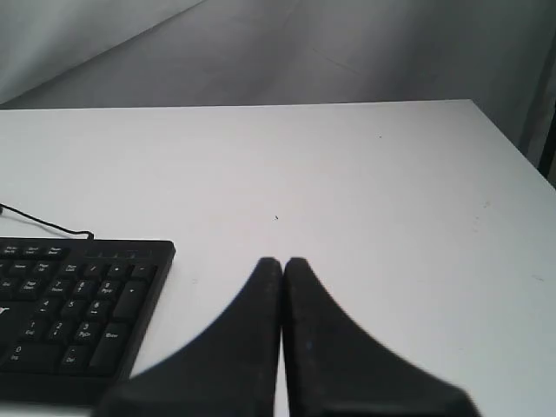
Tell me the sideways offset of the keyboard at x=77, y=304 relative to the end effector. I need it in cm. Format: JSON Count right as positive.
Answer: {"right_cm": -14.7}
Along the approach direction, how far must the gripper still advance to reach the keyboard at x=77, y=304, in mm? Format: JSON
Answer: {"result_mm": 170}
